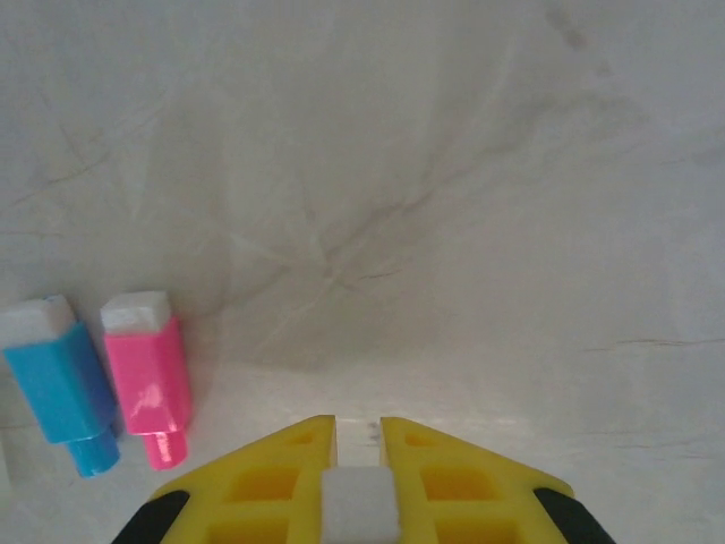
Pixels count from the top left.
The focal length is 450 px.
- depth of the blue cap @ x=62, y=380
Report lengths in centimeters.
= 9
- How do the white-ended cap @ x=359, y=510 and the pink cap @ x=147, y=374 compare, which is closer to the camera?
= white-ended cap
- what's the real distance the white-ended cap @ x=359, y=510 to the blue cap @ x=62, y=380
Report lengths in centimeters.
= 7
